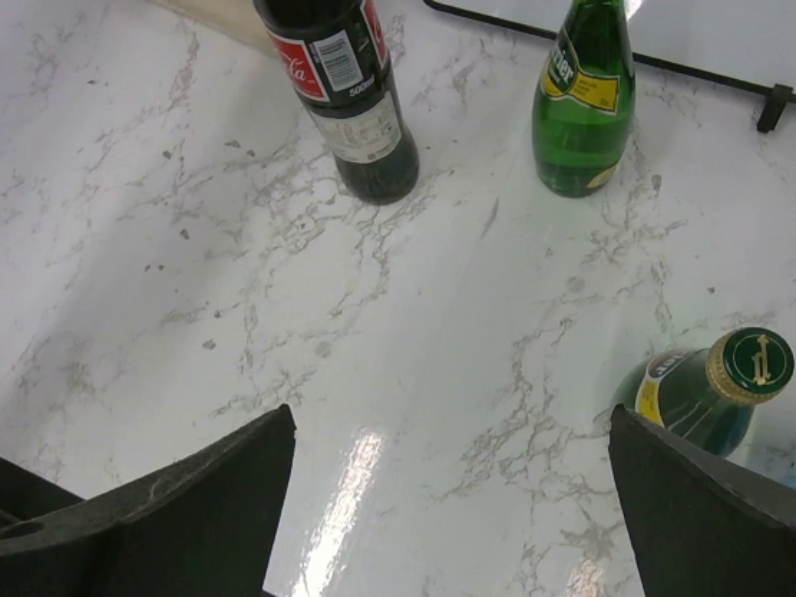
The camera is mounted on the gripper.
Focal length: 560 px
The side of the gripper that the small green bottle located at 703,393 is on is the right.
The fingertips would draw level with the dark bottle located at 330,42 after a forward move of 0.236 metres.
Only counting the approach direction, the small green bottle located at 703,393 is forward of the fingertip plane by 0.055 metres.
Looking down the gripper's axis, the fingertips are behind the beverage located at 584,93 by 0.249 metres.
The left/right gap between the gripper fingers and the beverage located at 584,93 measures 0.080 metres to the right.
